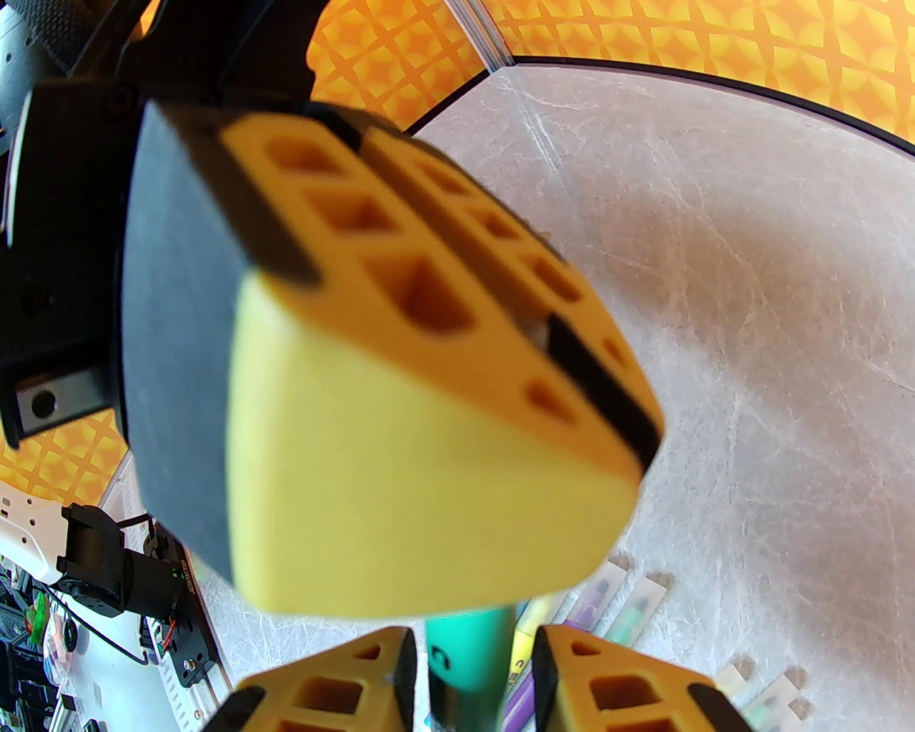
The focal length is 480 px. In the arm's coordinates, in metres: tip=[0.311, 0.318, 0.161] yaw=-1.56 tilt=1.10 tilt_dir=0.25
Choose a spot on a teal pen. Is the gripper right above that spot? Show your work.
Teal pen: at (465, 668)
Going straight down, the gripper lands at: (473, 632)
Offset right in the picture ~ 0.003 m
Offset up in the picture ~ -0.008 m
Picture right, in the arm's axes = (cos(yaw), sin(yaw)) = (cos(-1.56), sin(-1.56)) = (0.011, -1.000)
Picture up, in the arm's axes = (-sin(yaw), cos(yaw)) = (1.000, 0.011)
Move = offset right * picture right + offset up * picture up = 0.003 * (0.011, -1.000) + (-0.008) * (1.000, 0.011) = (-0.008, -0.003) m
New position = tip + move = (0.311, 0.318) + (-0.008, -0.003) = (0.303, 0.315) m
Length of the move = sqrt((-0.008)**2 + (-0.003)**2) = 0.009 m
Lined up (within 0.02 m)? 0.009 < 0.02, so yes
